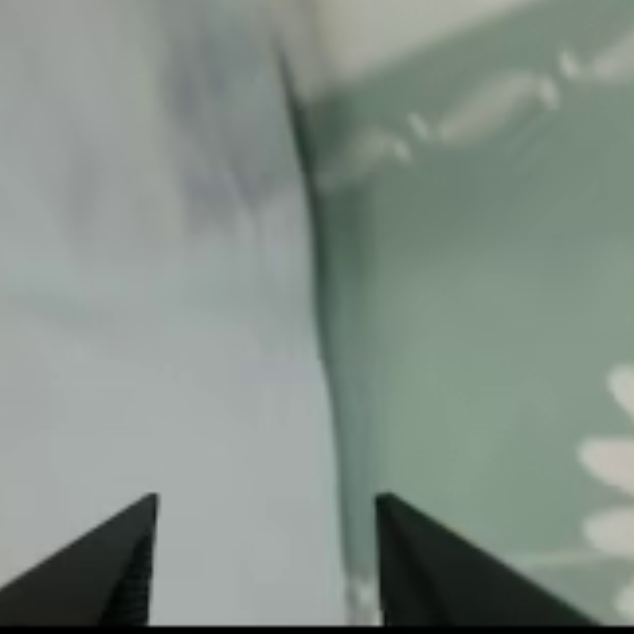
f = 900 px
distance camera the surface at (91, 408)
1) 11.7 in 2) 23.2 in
1) 11.7 in
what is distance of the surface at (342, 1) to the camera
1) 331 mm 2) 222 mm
2) 222 mm
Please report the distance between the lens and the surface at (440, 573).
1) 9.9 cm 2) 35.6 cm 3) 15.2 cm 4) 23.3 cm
3) 15.2 cm
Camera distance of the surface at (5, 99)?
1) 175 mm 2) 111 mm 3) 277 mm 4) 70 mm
3) 277 mm
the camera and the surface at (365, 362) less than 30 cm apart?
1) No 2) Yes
2) Yes
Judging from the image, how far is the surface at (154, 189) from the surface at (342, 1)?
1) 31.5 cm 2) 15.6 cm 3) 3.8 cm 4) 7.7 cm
4) 7.7 cm
